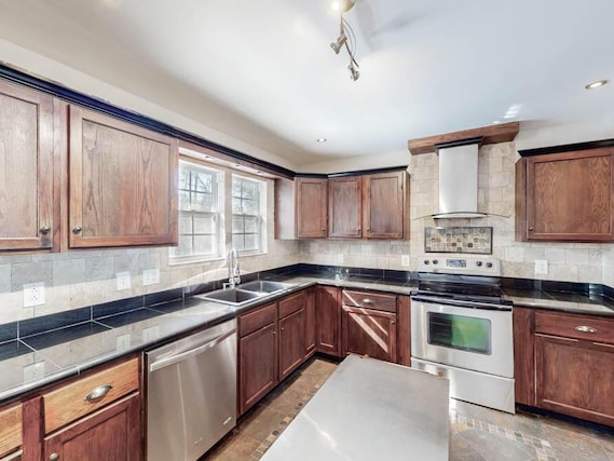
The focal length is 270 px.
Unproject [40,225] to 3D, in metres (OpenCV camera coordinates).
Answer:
(-1.24, -0.03, 1.26)

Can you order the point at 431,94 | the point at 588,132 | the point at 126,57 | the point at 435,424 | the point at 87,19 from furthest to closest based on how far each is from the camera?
the point at 588,132
the point at 431,94
the point at 126,57
the point at 87,19
the point at 435,424

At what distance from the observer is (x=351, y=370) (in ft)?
4.77

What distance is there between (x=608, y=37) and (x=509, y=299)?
1.83 m

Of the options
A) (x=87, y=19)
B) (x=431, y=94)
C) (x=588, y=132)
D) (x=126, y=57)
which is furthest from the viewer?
(x=588, y=132)

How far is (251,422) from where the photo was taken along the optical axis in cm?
213

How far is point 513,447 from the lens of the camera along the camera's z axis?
1.91 m

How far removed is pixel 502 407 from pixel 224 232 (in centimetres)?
289

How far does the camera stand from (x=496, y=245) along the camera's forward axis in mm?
2831

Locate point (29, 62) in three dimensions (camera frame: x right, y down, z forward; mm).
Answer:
(-1506, -914, 1466)

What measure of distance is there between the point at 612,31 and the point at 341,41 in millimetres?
1426

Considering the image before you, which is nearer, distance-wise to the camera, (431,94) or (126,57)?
(126,57)

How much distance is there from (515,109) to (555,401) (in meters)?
2.35

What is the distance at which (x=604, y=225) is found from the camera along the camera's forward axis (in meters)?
2.23

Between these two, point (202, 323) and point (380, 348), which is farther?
point (380, 348)

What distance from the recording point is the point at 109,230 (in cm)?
152

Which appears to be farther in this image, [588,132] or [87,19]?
[588,132]

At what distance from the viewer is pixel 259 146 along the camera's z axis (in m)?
3.12

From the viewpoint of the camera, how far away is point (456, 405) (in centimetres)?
239

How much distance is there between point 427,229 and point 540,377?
5.21 ft

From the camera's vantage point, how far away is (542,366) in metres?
2.19

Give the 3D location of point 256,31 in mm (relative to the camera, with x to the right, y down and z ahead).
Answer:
(-253, -987, 1349)

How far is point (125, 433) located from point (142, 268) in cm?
103
